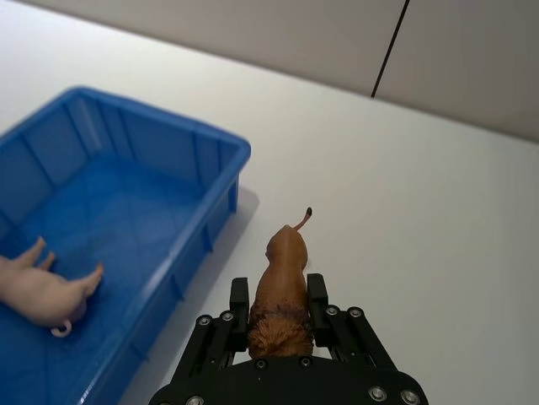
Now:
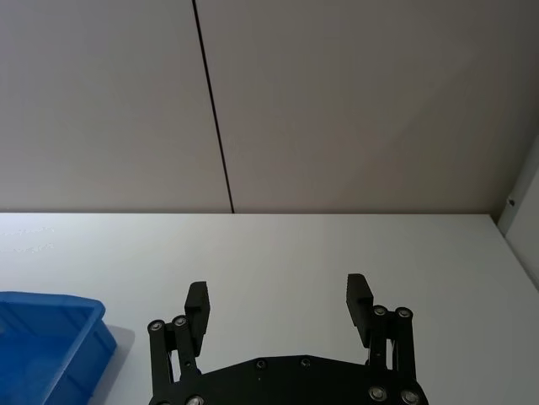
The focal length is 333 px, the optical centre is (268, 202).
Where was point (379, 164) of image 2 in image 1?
out of view
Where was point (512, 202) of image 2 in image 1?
out of view
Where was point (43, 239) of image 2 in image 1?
[140, 63]
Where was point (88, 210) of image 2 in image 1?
[193, 46]
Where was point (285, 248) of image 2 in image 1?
[442, 156]
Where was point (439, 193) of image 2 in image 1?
out of view
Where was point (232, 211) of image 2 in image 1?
[372, 94]
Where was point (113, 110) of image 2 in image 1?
out of view
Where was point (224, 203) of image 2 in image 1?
[367, 84]
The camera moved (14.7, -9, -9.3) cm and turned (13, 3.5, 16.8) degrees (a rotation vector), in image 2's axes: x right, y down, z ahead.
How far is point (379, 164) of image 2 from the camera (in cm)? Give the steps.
Match in image 1: out of view, so can't triangulate
Depth by eye ≈ 50.3 cm
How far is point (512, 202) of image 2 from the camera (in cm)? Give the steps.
Match in image 1: out of view, so can't triangulate
Depth by eye ≈ 47.5 cm
